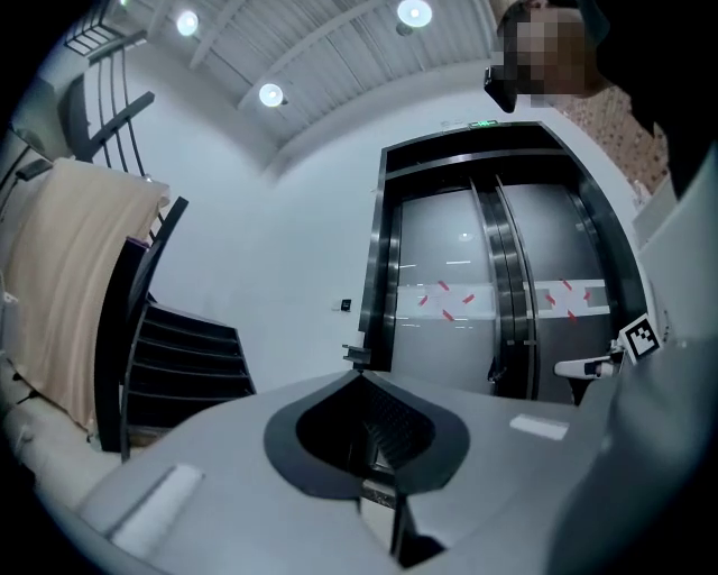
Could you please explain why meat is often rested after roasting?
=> Resting lets the juices redistribute, so the meat stays moist when it is sliced.
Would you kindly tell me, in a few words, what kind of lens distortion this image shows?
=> Strong fisheye distortion
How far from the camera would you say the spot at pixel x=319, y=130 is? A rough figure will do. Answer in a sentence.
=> I'd say 11 ft.
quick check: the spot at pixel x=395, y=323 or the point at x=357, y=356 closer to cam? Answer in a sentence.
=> The point at x=357, y=356 sits closer.
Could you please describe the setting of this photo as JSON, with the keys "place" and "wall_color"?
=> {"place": "indoor room", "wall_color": "white"}
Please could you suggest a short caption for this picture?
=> Wide-angle view of dark-framed double doors
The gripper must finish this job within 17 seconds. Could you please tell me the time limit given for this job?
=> 17 seconds
